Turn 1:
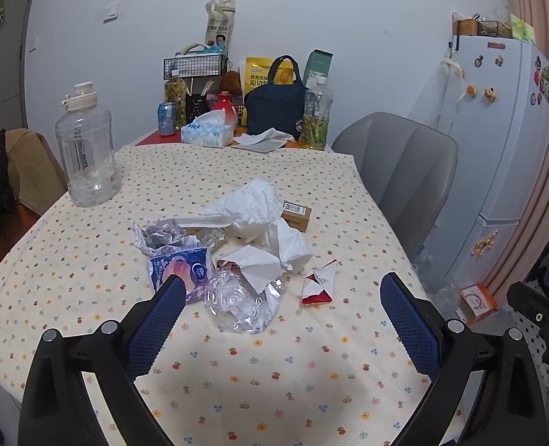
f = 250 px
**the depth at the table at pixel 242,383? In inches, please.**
7.1 inches

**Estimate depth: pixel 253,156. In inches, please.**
24.6 inches

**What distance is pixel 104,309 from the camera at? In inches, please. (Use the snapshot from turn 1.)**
8.4 inches

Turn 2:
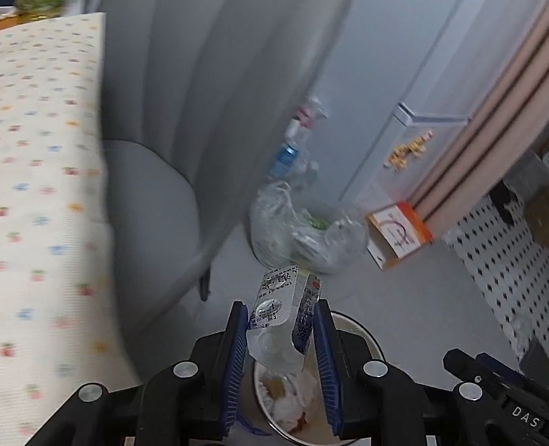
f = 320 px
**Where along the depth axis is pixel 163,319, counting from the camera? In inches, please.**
32.8 inches

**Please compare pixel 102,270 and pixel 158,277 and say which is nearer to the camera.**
pixel 102,270

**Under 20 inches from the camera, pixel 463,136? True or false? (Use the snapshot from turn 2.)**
false

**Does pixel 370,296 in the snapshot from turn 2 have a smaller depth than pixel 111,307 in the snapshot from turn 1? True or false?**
false

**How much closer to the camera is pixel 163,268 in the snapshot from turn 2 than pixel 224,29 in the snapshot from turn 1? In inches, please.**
11.1 inches

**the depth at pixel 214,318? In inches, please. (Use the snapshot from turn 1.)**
9.3 inches

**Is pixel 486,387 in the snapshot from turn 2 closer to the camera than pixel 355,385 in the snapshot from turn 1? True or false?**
true

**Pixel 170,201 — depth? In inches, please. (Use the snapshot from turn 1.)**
16.1 inches

